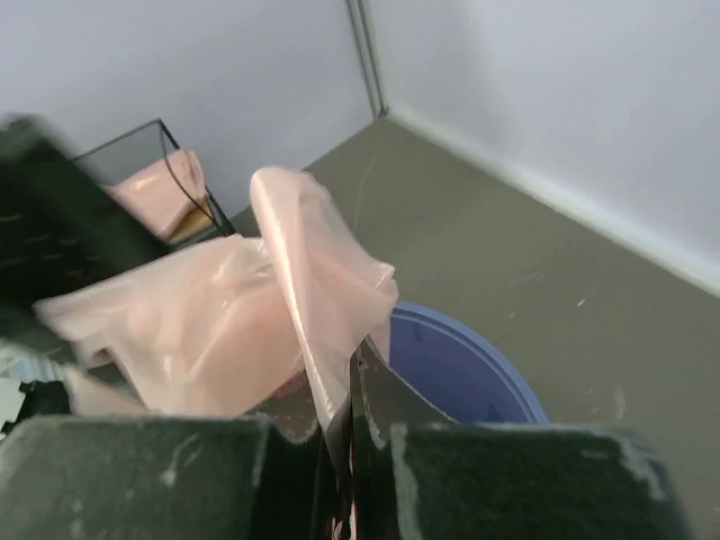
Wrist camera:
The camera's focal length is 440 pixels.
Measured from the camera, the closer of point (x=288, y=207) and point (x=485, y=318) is point (x=288, y=207).
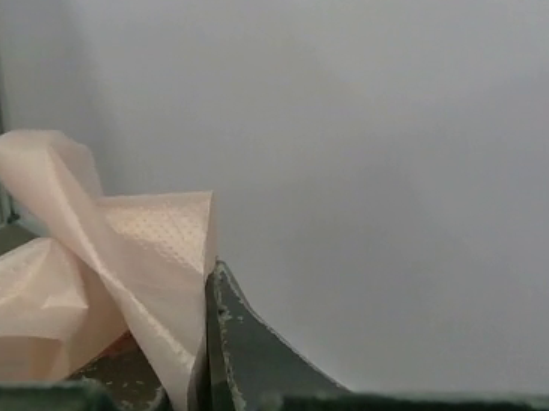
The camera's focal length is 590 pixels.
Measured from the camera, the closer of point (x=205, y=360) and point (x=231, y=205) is point (x=205, y=360).
